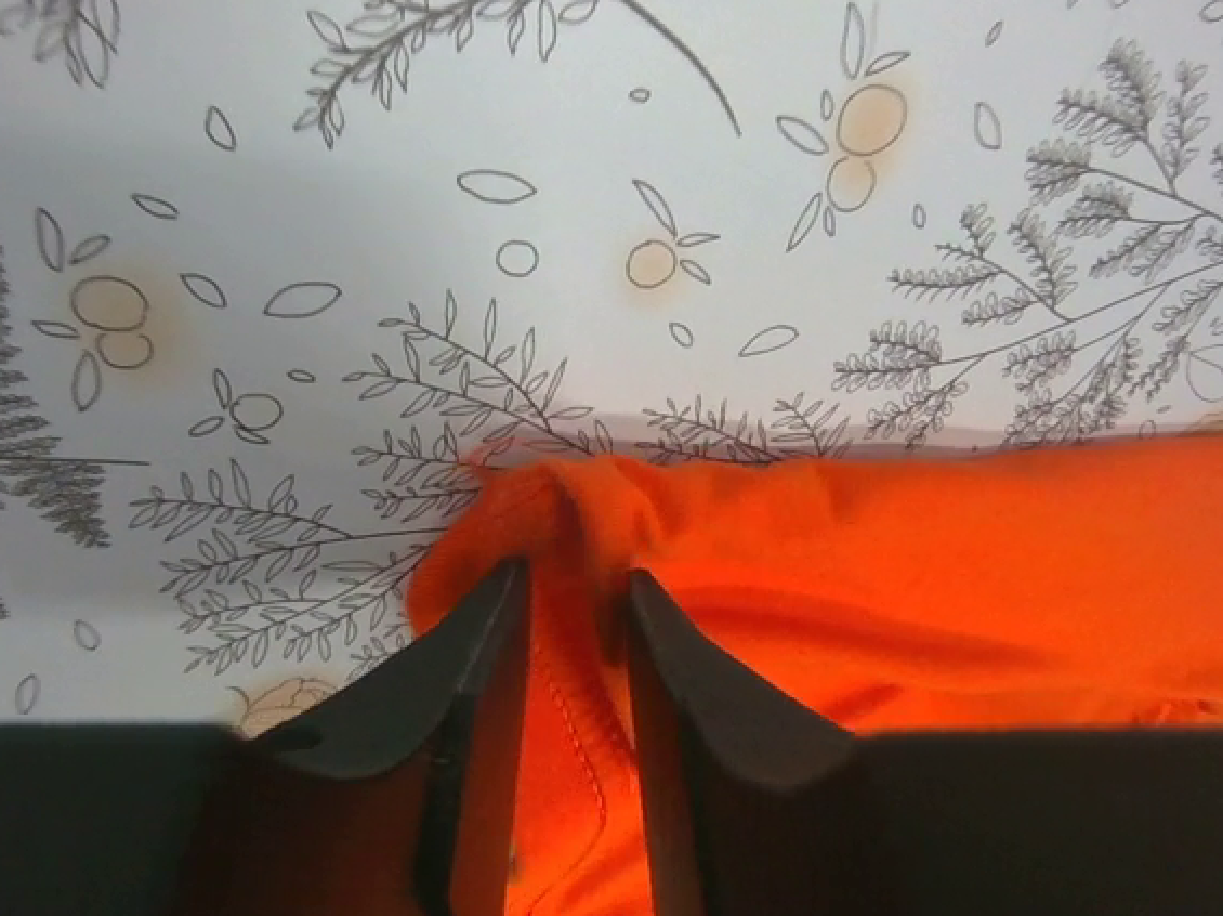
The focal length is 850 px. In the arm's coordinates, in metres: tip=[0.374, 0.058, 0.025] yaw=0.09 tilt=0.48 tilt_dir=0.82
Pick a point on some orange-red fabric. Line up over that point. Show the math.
Orange-red fabric: at (1087, 585)
Going straight down, the gripper lands at: (566, 575)
Error right in the image ≈ 0.139 m
Error up in the image ≈ -0.041 m
Image right, in the arm's axes = (cos(yaw), sin(yaw)) = (cos(0.09), sin(0.09)) = (0.996, 0.090)
Image up, in the arm's axes = (-sin(yaw), cos(yaw)) = (-0.090, 0.996)
Move = error right × image right + error up × image up = 0.139 × (0.996, 0.090) + (-0.041) × (-0.090, 0.996) = (0.142, -0.028) m
Goal = tip + move = (0.374, 0.058) + (0.142, -0.028) = (0.516, 0.030) m
Distance to move = √(0.142² + (-0.028)²) = 0.145 m
Already lined up (within 0.02 m)? 0.145 ≥ 0.02, so no
